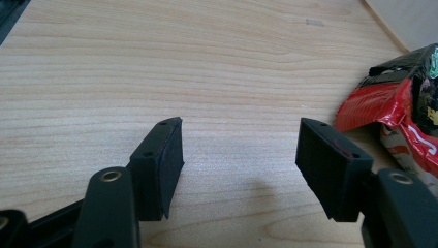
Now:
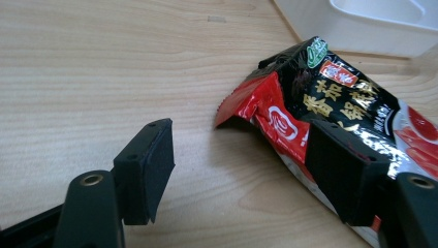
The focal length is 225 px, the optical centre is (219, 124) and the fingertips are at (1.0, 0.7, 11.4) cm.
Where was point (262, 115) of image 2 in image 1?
[405, 125]
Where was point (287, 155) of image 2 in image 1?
[434, 173]
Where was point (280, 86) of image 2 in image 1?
[411, 95]
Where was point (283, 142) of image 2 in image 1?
[431, 157]
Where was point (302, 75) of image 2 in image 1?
[426, 86]
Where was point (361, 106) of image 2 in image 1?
out of view
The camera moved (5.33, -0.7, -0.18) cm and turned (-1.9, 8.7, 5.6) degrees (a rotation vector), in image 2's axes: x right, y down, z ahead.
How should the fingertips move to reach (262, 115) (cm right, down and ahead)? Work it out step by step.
Match in image 1: (405, 125)
Lens distortion: small
Without the rotation = (405, 125) rotated by (1.9, -8.7, -5.6) degrees = (353, 103)
Parallax in x = 353 − 262 = 91 px
Pixels from centre = 353 − 219 = 134 px
Depth = (focal length × move right − pixels from centre × move ahead) / parallax = (225 × 5.33 − 134 × (-0.18)) / 91 = (1199.25 − (-24.12)) / 91 = 1223.37 / 91 = 13.4 cm
Right of the camera = (x − centre x) × depth / focal length = (262 − 219) × 13.4 / 225 = 2.6 cm
Down from the camera = (y − centre y) × depth / focal length = (115 − 124) × 13.4 / 225 = -0.5 cm
From the fingertips = (right, down, depth) − fingertips = (2.6, -0.5, 13.4) − (1.0, 0.7, 11.4) = (1.6, -1.2, 2.0) cm
Is that point where the fingertips would close? no
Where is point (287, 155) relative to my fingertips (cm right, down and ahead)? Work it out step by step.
Match in image 1: (434, 173)
Lens distortion: small
Without the rotation = (434, 173) rotated by (1.9, -8.7, -5.6) degrees = (379, 143)
Parallax in x = 379 − 287 = 92 px
Pixels from centre = 379 − 219 = 160 px
Depth = (focal length × move right − pixels from centre × move ahead) / parallax = (225 × 5.33 − 160 × (-0.18)) / 92 = (1199.25 − (-28.8)) / 92 = 1228.05 / 92 = 13.3 cm
Right of the camera = (x − centre x) × depth / focal length = (287 − 219) × 13.3 / 225 = 4.0 cm
Down from the camera = (y − centre y) × depth / focal length = (155 − 124) × 13.3 / 225 = 1.8 cm
From the fingertips = (right, down, depth) − fingertips = (4.0, 1.8, 13.3) − (1.0, 0.7, 11.4) = (3.0, 1.1, 1.9) cm
Is that point where the fingertips would close? no
